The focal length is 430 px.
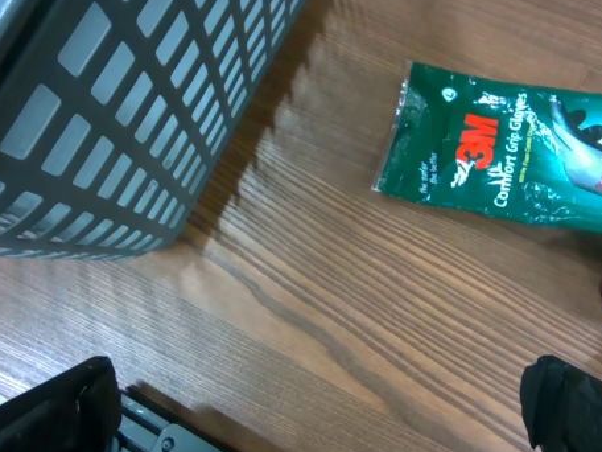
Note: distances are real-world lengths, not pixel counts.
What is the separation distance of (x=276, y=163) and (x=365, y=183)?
83mm

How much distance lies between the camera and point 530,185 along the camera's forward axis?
342 mm

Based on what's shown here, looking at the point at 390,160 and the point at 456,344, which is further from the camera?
the point at 390,160

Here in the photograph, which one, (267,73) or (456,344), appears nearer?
(456,344)

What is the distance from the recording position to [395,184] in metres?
0.376

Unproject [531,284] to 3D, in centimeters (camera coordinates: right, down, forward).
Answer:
(19.9, 5.1, 35.7)

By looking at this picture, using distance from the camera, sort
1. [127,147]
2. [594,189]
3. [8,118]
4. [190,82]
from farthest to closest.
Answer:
[594,189], [190,82], [127,147], [8,118]

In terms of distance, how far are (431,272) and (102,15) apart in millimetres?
300

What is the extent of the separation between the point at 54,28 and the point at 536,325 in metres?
0.378

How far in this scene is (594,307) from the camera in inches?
13.72

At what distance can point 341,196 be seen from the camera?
387 millimetres

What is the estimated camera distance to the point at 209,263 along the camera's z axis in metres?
0.385

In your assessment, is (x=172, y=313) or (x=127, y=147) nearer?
(x=127, y=147)

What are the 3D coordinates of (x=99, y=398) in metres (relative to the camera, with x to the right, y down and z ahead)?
(-0.042, 0.036, 0.091)

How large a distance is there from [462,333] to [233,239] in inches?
8.46

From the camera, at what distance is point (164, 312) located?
379 mm

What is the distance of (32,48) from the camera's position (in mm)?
135

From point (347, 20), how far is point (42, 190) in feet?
1.135

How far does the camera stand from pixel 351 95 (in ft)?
1.339

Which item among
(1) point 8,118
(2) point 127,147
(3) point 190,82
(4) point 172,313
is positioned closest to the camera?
(1) point 8,118

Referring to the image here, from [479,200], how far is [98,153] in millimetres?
285

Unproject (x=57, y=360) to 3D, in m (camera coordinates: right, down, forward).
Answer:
(-0.209, 0.116, 0.379)

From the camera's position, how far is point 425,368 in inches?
13.79
